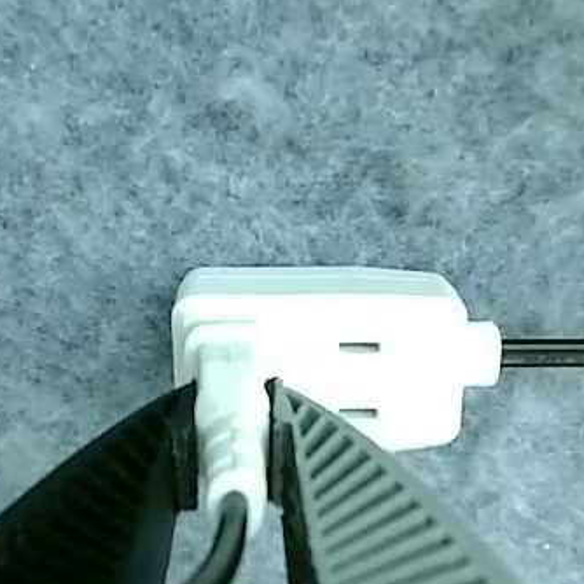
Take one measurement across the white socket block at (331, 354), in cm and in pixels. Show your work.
True size ~ 5.4 cm
Edge pixels: (173, 339), (499, 370)
Size in the image = sqrt((499 - 173)**2 + (370 - 339)**2) = 327 px
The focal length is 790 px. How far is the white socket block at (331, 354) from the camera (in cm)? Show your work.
Depth = focal length * true size / size in the image = 790 * 5.4 / 327 = 13.0 cm
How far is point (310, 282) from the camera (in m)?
0.14
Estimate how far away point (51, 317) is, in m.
0.15
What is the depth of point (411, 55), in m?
0.13
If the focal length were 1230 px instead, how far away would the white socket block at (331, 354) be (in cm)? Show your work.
Depth = focal length * true size / size in the image = 1230 * 5.4 / 327 = 20.3 cm
